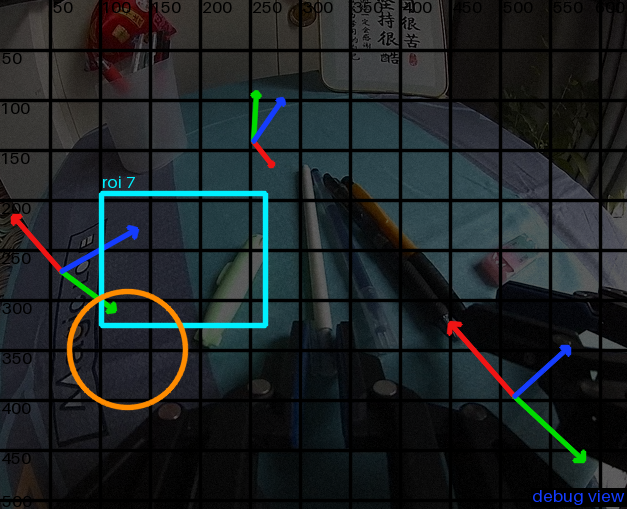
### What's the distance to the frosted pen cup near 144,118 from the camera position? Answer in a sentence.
It's about 19.7 centimeters away.

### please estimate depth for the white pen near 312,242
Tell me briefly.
Looks like 15.9 centimeters.

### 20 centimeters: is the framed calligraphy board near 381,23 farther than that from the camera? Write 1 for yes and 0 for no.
1

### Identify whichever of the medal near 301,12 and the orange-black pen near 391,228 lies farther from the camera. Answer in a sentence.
The medal is the farther one.

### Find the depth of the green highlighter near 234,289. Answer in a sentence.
It's roughly 13.2 centimeters from the lens.

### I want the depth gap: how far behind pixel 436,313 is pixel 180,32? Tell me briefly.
31.1 centimeters more distance.

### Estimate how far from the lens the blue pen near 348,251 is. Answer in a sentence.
That's 15.5 centimeters.

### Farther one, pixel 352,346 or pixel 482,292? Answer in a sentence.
That's pixel 482,292.

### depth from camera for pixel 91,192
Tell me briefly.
Looks like 21.4 centimeters.

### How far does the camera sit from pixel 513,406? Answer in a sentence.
Pixel 513,406 sits about 9.6 centimeters away.

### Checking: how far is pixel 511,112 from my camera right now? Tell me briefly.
Close to 46.0 centimeters.

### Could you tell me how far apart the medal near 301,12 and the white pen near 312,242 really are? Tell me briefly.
Close to 63.3 centimeters.

